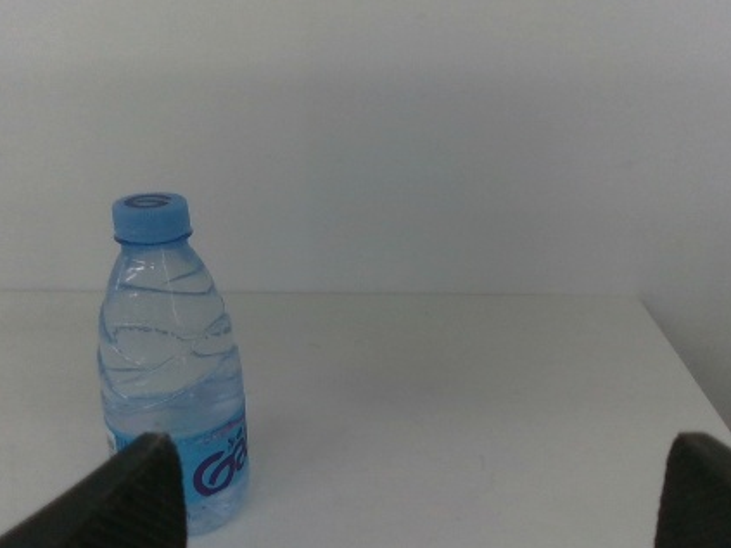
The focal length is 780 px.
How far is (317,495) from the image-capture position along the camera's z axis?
41.0cm

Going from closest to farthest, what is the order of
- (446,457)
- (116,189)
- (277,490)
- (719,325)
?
(277,490), (446,457), (116,189), (719,325)

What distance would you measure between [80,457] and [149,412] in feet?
0.395

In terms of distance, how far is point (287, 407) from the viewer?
0.490 meters

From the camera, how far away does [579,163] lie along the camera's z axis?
1.981 ft

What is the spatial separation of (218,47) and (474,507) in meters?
0.369

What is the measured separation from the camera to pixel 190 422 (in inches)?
13.93

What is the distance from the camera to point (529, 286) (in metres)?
0.646

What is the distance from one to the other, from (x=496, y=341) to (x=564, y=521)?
7.84 inches

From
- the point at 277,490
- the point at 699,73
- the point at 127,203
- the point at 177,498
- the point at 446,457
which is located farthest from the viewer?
the point at 699,73

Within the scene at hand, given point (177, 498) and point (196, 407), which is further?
point (196, 407)

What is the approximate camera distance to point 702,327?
659mm

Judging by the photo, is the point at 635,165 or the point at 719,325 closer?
the point at 635,165

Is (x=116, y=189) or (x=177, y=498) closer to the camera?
(x=177, y=498)

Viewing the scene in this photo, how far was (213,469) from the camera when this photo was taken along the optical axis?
36.8 centimetres

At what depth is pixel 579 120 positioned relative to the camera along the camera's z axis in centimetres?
59.0

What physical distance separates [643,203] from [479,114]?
15.0 cm

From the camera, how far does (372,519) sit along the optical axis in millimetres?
393

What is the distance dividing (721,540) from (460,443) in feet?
1.189

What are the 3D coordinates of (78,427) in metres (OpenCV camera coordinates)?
(-0.171, 0.092, 0.467)

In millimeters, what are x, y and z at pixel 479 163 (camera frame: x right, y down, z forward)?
(88, -85, 604)

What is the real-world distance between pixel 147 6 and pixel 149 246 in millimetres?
295

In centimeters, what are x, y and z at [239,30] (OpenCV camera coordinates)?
(-9.1, -17.5, 56.7)
